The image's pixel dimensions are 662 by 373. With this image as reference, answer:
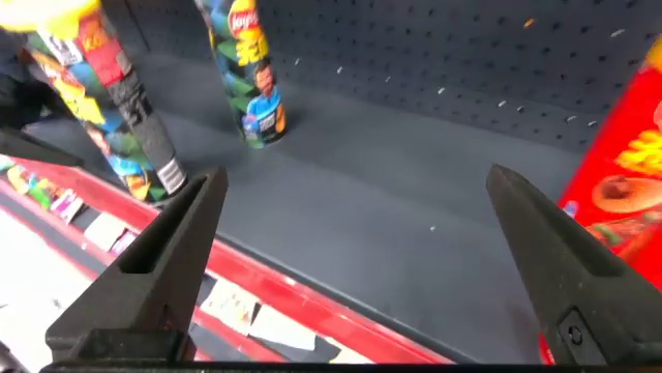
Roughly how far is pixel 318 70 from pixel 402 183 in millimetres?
238

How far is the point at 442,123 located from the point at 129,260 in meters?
0.435

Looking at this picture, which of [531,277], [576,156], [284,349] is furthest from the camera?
[284,349]

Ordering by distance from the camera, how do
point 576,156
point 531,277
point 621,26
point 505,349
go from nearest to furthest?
point 531,277 → point 505,349 → point 621,26 → point 576,156

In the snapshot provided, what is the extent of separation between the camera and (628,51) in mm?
322

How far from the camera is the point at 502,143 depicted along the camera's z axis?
16.64 inches

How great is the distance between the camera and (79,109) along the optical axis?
288mm

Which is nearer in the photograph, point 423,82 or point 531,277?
point 531,277

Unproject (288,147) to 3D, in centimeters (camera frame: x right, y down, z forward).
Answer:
(-5.5, -5.0, 43.9)

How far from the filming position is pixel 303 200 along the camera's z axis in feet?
1.225

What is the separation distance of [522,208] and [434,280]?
0.210m

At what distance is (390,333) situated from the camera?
273 millimetres

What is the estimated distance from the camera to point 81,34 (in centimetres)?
24.9

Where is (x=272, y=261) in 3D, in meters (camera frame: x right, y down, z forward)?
(-0.055, 0.071, 0.322)

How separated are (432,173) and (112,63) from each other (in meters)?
0.327

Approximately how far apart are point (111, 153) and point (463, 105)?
404 mm

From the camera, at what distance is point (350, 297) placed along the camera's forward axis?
29.1cm

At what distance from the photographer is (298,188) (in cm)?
38.7

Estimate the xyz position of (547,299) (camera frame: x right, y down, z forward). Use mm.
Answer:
(59, 31, 92)

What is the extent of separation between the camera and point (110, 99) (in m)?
0.286

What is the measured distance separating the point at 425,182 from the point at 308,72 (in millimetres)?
264

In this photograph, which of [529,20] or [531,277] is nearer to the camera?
[531,277]
